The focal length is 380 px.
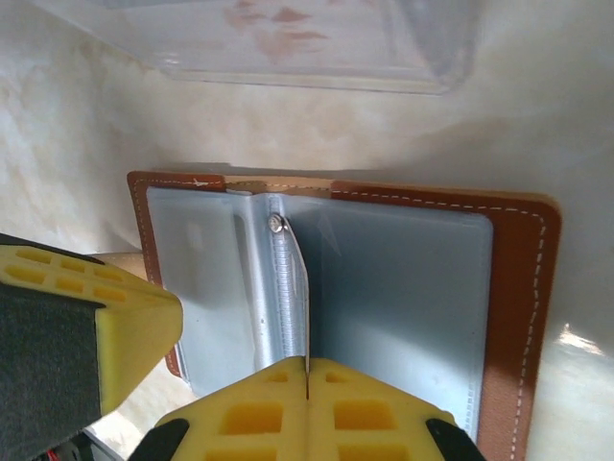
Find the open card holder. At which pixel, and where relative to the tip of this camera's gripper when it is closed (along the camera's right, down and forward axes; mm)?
(518, 287), offset (49, -23, -5)

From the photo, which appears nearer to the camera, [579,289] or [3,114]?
[579,289]

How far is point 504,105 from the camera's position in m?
0.085

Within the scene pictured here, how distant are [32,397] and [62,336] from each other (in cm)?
1.8

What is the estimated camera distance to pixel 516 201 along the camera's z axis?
85mm

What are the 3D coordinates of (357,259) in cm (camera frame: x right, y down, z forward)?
(1.5, 0.7, 11.1)

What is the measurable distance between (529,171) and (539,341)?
4.0 centimetres

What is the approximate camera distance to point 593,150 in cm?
7.8

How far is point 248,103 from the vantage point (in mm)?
124

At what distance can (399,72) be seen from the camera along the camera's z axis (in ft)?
0.313

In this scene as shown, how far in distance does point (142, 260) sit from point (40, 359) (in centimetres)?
8.6

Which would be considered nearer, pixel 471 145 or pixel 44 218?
pixel 471 145

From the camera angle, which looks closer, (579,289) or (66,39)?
(579,289)

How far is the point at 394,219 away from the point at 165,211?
9.6 cm

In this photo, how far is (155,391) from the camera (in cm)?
22.0

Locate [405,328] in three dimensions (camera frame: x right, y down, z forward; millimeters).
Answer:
(28, 27, 108)

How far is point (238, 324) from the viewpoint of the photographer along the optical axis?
14.5cm

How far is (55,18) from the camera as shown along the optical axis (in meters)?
0.171
